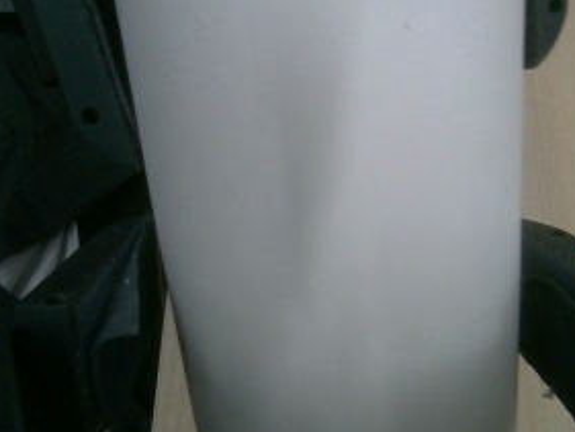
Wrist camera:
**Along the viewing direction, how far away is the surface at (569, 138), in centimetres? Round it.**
The surface at (569, 138) sits about 19 cm away.

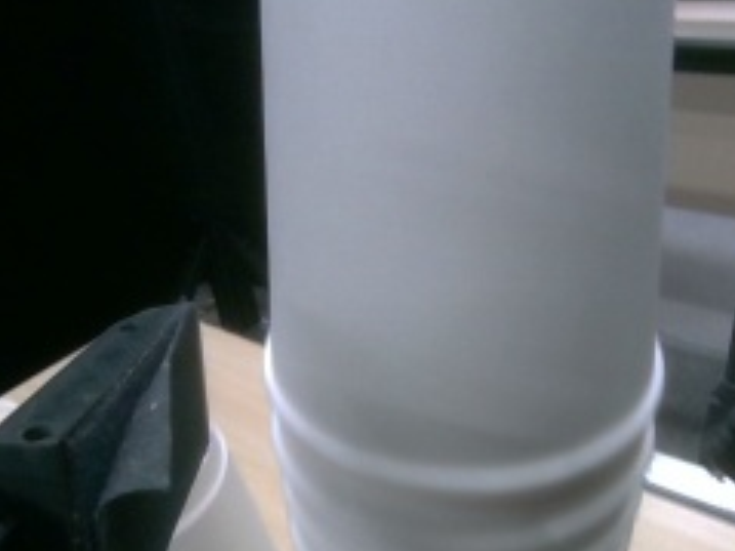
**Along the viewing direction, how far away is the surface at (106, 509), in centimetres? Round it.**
The surface at (106, 509) sits about 7 cm away.

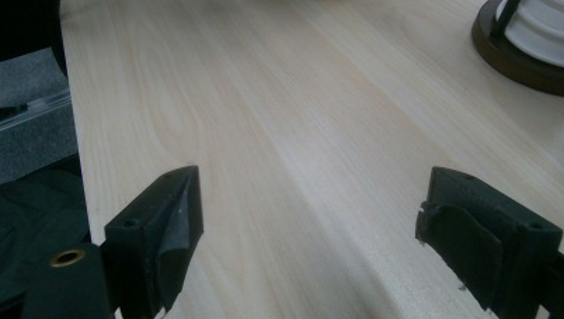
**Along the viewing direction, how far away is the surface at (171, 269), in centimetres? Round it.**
The surface at (171, 269) sits about 7 cm away.

